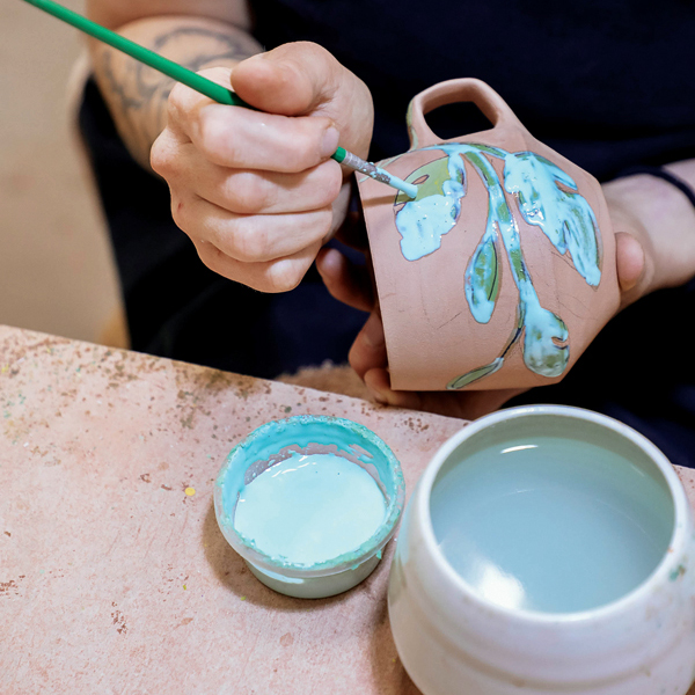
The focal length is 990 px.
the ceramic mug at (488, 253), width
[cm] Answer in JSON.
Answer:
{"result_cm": 8.9}
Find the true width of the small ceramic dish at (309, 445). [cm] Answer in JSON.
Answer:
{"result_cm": 6.6}
